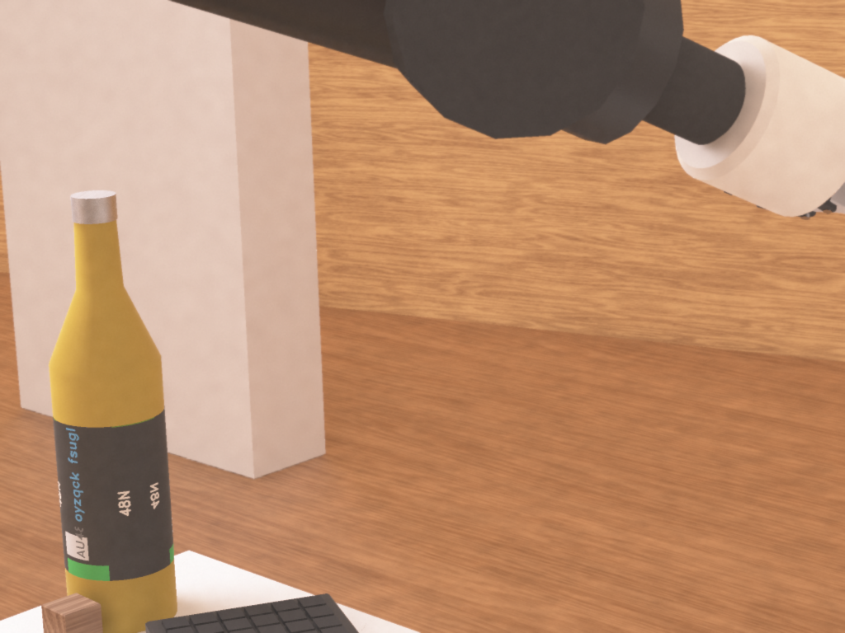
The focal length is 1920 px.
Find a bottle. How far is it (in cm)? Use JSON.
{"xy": [111, 436], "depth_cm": 128.2}
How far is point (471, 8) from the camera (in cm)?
74.9
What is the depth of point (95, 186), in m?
3.652
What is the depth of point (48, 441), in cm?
376.3
